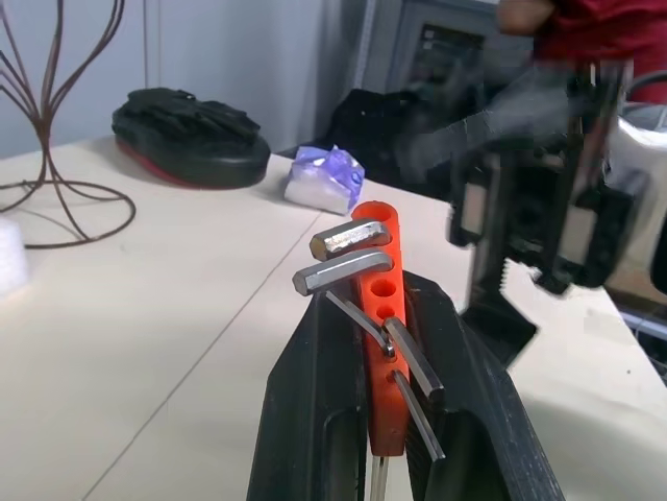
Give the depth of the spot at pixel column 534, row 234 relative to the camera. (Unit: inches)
5.5
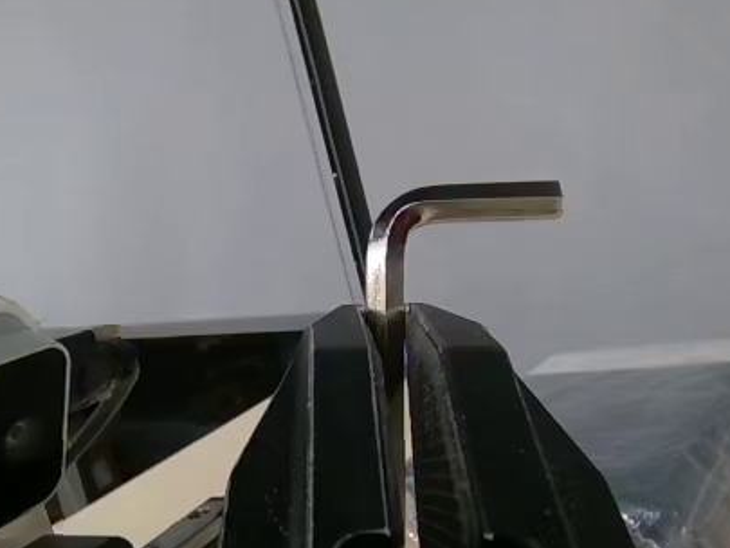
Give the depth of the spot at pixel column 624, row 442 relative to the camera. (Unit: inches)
16.7
